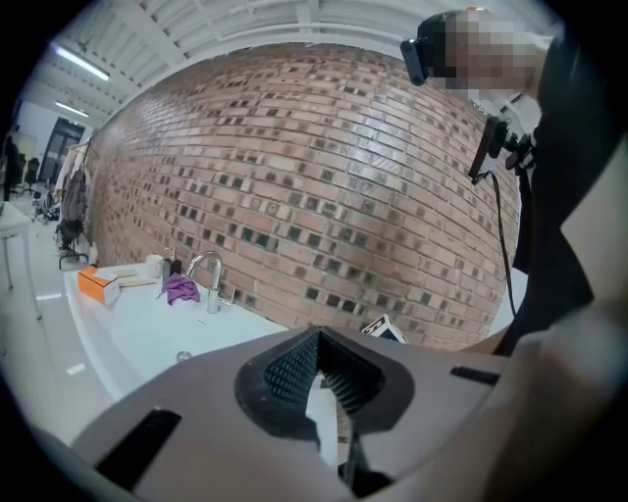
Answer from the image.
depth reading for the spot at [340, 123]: 491mm.
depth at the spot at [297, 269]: 530mm.
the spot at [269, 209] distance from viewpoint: 527mm.
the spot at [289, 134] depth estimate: 508mm.
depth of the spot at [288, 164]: 514mm.
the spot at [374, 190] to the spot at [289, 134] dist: 409mm.
